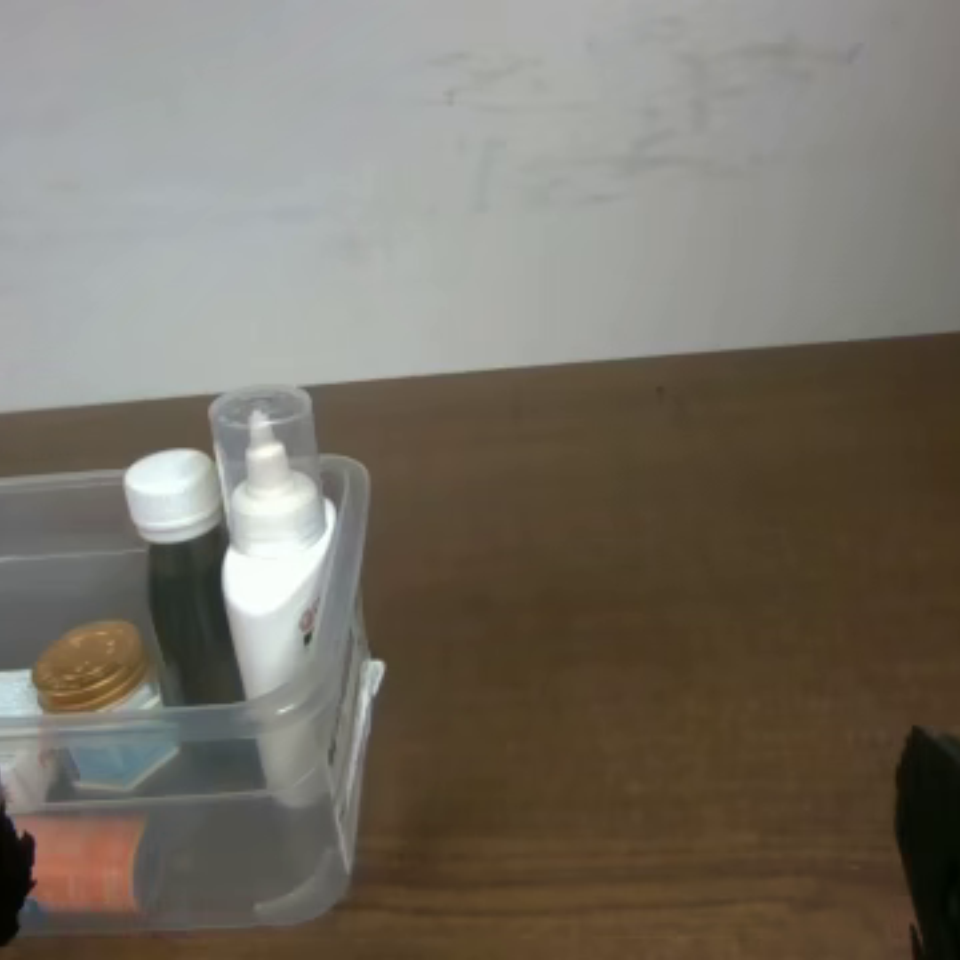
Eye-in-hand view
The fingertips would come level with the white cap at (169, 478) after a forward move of eighteen centimetres.
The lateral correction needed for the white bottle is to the left.
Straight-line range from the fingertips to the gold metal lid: twenty-four centimetres.
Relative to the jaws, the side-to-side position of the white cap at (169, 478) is eight centimetres left.
